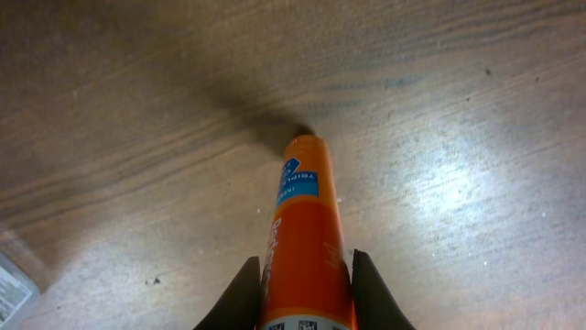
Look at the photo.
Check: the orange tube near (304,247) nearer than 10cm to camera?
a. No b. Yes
b
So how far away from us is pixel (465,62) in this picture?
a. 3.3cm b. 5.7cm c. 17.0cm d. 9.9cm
c
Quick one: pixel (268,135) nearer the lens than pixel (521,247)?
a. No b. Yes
b
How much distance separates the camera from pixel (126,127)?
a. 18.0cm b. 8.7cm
a
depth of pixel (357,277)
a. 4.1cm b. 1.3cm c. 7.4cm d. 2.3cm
c
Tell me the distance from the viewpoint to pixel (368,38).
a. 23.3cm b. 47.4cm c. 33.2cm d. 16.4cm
d
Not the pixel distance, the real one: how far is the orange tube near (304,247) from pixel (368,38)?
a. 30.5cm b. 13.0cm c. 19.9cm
b
